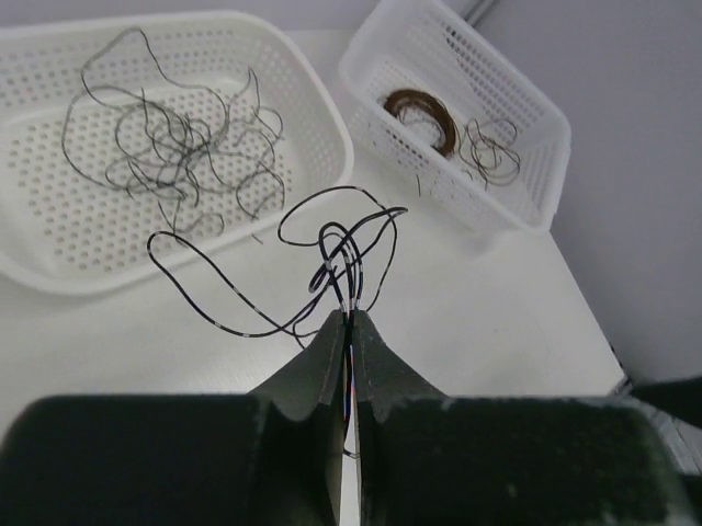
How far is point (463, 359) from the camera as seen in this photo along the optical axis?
573 millimetres

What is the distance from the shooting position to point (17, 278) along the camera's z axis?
0.31 metres

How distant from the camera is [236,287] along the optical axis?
469mm

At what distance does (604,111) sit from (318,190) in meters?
0.50

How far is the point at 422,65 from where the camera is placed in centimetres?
69.5

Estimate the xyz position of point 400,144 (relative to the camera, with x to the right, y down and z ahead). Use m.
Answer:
(0.059, -0.156, 0.532)

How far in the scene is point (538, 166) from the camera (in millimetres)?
687

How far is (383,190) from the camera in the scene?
60.2 cm

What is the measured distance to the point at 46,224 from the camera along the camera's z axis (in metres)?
0.40

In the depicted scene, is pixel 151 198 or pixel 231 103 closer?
pixel 151 198

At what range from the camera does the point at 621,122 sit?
0.67 metres

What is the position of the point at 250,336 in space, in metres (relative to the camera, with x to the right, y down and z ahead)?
(-0.109, 0.071, 0.458)

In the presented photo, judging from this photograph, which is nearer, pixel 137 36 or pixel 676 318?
pixel 137 36

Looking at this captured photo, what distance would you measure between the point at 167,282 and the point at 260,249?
0.352 ft

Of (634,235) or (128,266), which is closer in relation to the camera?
(128,266)

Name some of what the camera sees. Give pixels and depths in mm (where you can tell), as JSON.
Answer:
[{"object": "held black cable", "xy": [347, 279]}, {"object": "loose black cables", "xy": [176, 143]}, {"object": "dark brown coil", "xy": [426, 110], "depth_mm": 688}]

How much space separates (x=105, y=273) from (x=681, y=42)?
77.3 centimetres

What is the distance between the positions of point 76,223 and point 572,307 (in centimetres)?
70.0
